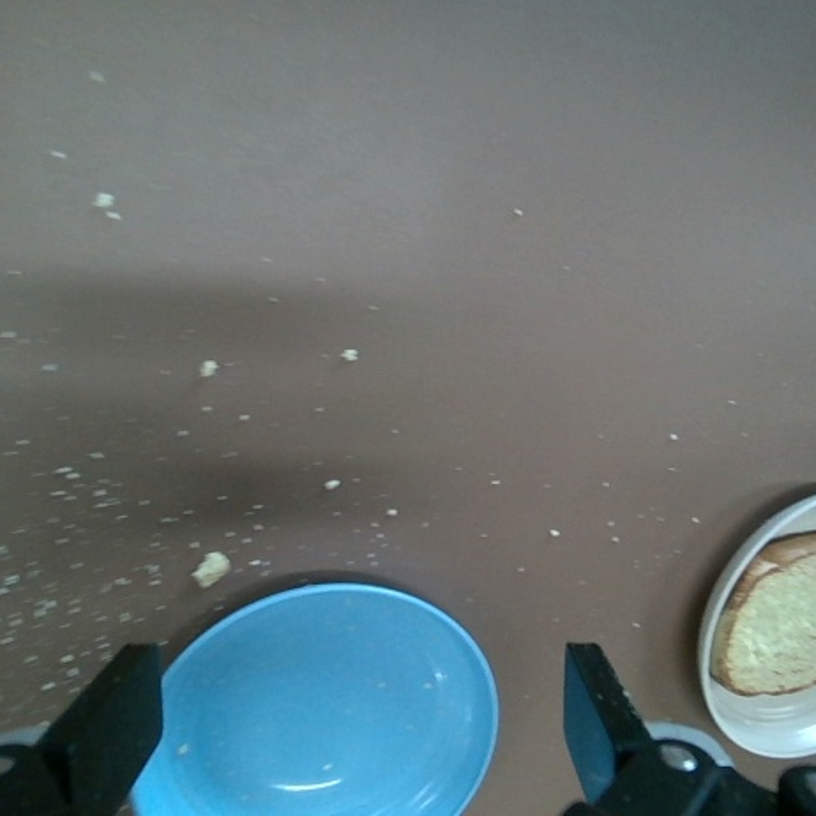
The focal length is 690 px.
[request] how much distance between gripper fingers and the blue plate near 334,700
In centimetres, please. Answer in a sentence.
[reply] The gap between the jaw tips and the blue plate near 334,700 is about 24.6 centimetres.
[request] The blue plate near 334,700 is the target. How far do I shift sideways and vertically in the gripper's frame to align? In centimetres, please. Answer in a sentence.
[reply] It's 3.2 centimetres to the left and 12.6 centimetres down in the gripper's frame.
